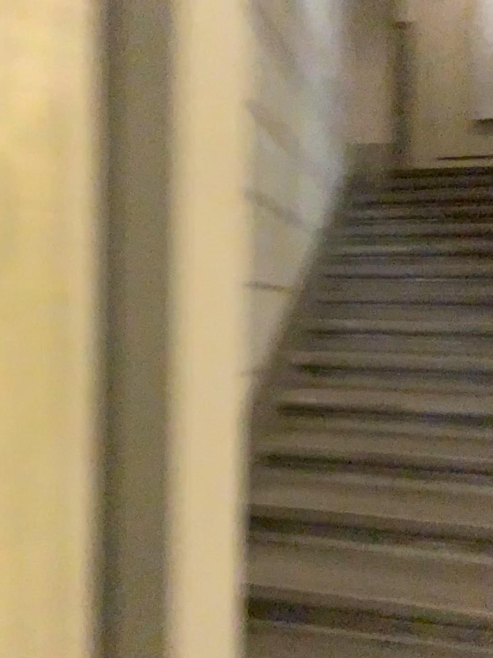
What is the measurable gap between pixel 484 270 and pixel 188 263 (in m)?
3.19

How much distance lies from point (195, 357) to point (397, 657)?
1139 millimetres

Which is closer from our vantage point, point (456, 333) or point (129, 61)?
point (129, 61)

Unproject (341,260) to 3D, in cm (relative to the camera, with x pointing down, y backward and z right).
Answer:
(-40, -437, 56)

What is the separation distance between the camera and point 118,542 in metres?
0.79

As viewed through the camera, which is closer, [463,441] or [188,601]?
[188,601]

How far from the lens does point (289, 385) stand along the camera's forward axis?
3.11m

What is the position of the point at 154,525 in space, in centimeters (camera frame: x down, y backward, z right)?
(20, -76, -9)

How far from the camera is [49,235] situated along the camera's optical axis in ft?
2.53

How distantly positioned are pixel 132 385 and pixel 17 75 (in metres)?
0.33

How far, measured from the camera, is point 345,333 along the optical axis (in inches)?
138

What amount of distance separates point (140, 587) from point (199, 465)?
0.55 m

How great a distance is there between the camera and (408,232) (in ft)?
15.5

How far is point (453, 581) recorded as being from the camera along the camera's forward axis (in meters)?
2.13

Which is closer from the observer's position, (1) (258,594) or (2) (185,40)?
(2) (185,40)

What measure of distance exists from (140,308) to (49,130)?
0.68 feet

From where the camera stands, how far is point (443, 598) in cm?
207

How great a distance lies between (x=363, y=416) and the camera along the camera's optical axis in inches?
113

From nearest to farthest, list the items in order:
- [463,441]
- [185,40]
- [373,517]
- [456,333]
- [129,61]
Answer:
[129,61]
[185,40]
[373,517]
[463,441]
[456,333]

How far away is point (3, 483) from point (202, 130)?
0.68 m

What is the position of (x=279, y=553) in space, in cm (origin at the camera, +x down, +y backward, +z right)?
(69, -228, 10)

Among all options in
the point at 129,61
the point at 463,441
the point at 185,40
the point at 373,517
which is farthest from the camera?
the point at 463,441

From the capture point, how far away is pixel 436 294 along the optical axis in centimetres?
381
